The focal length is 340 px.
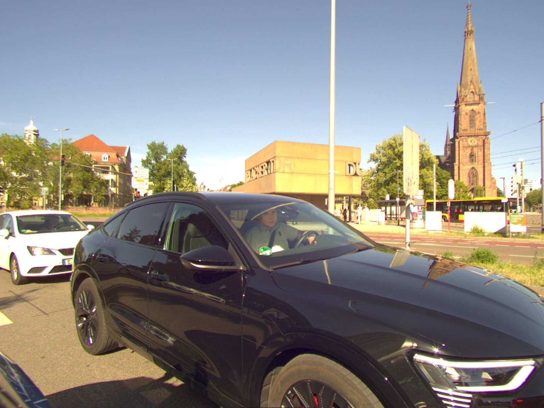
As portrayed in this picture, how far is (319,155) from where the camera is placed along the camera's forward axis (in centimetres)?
3258

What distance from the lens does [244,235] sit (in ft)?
11.3

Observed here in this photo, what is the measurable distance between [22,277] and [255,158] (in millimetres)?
32262

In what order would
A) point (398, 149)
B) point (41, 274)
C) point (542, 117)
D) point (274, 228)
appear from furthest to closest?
point (398, 149), point (542, 117), point (41, 274), point (274, 228)

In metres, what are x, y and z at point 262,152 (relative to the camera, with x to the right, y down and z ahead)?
(-0.94, -5.27, 35.42)

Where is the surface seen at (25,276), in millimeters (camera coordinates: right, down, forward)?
(-4645, 1337, 6552)

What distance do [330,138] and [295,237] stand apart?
6.70m

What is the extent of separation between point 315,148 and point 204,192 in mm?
30300

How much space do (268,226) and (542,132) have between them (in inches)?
829

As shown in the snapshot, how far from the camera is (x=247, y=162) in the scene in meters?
41.7

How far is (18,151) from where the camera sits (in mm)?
81159

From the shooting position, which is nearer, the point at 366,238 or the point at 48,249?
the point at 366,238

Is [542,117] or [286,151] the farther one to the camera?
[286,151]

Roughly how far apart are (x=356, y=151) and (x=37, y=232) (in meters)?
29.9

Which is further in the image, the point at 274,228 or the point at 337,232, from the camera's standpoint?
the point at 274,228

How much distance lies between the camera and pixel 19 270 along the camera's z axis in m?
6.56

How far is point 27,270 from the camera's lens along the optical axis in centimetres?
651

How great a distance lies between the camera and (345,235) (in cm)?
298

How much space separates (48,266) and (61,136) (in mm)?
51256

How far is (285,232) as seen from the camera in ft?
11.7

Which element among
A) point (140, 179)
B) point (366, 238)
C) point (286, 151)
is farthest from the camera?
point (140, 179)

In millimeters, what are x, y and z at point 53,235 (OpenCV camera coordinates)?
(-4572, 642, 7259)

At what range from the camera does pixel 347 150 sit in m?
33.5
